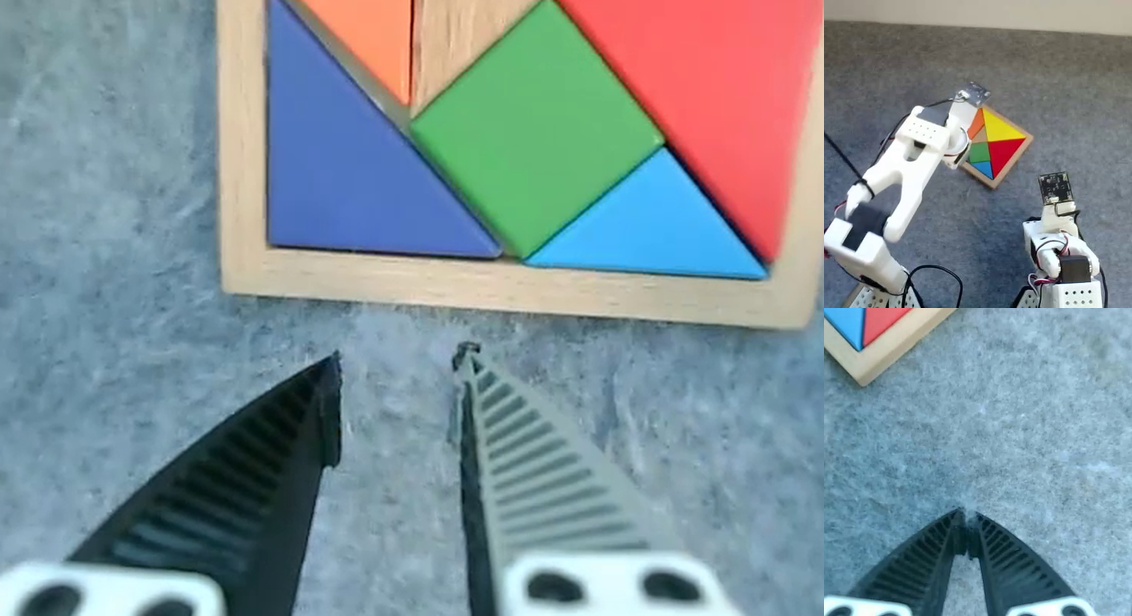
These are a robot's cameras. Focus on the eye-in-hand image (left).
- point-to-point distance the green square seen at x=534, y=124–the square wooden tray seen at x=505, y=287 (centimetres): 3.3
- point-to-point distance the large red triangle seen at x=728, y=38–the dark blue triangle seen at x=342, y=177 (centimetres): 7.5
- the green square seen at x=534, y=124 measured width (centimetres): 3.5
